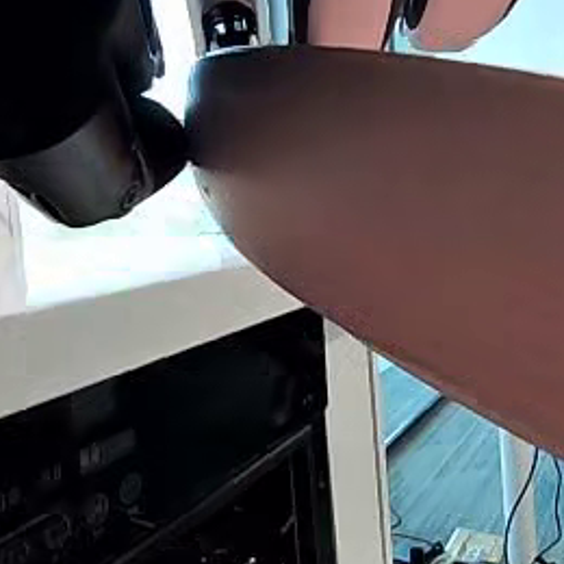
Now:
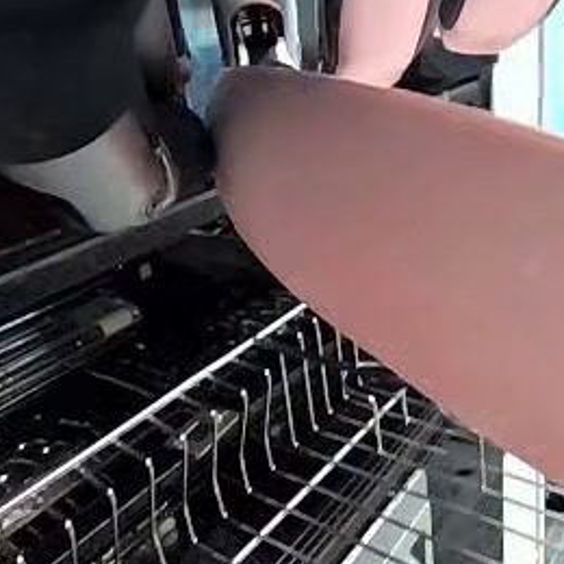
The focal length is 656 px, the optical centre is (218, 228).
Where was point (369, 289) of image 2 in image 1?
moved
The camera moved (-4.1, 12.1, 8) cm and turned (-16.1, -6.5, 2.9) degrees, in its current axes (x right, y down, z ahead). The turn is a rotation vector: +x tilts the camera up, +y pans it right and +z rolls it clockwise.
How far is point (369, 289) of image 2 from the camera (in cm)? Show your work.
Same point in image 1: it moved, so can't triangulate
Estimated depth: about 8.0 cm
